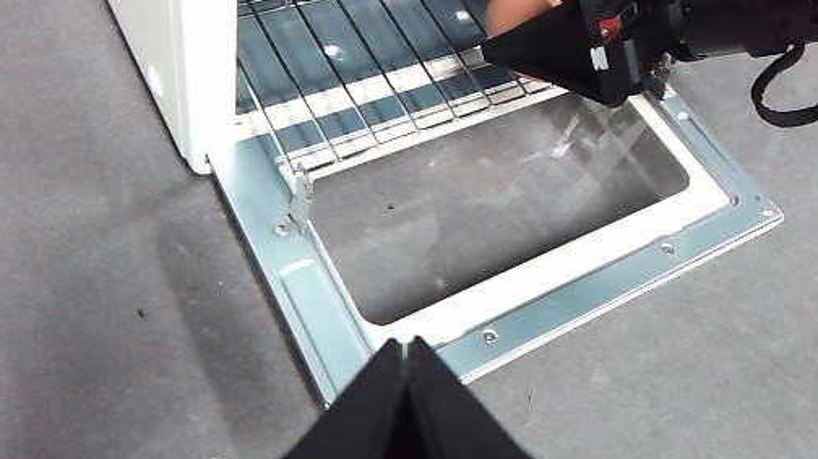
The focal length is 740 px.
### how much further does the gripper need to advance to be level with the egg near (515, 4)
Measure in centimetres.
About 33.6cm

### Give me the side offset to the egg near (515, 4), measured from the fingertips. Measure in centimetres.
Right 6.3cm

